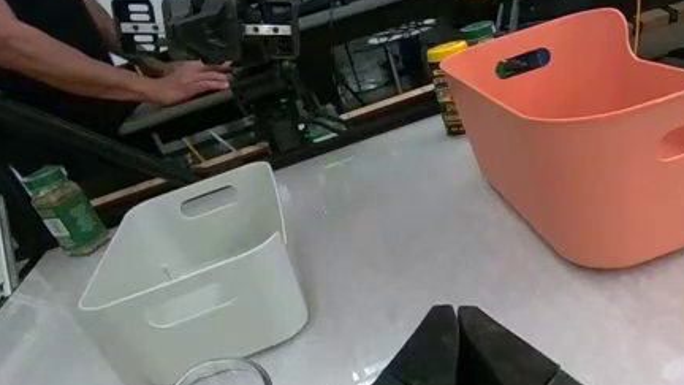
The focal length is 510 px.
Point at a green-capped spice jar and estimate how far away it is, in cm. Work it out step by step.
Pixel: (62, 205)
Edge pixels: (38, 170), (92, 250)
Size in the image = sqrt((92 - 38)^2 + (250 - 170)^2) = 97 px
Actual size: about 11.4 cm
Distance from the camera = focal length * actual size / size in the image = 510 * 11.4 / 97 = 59.9 cm
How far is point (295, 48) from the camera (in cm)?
54.4
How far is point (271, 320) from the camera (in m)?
0.365
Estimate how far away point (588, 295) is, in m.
0.341
